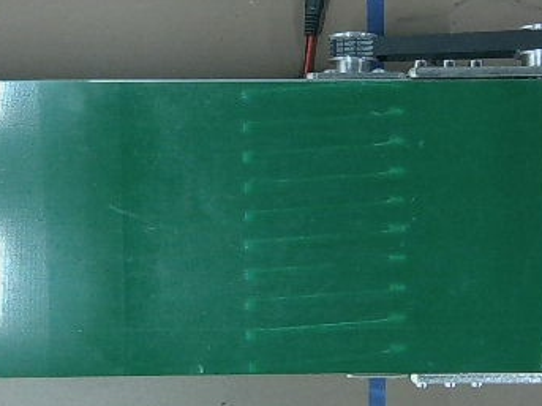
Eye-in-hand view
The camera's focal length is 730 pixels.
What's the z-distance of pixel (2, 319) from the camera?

374 millimetres.

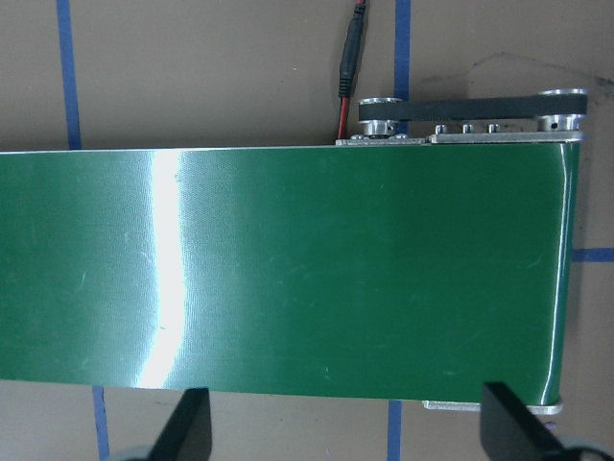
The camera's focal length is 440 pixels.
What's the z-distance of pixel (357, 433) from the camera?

347 millimetres.

